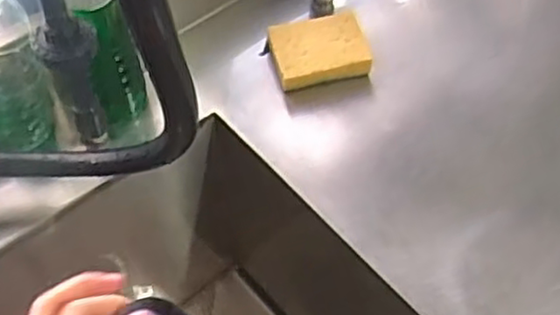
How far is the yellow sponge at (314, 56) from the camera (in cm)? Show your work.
Edges: (272, 60), (367, 39)
Actual size ≈ 10.4 cm
Size in pixels = √((367 - 272)² + (60 - 39)²) = 97 px
Focal length ≈ 690 px
Distance = focal length · actual size / size in pixels = 690 · 10.4 / 97 = 74.0 cm
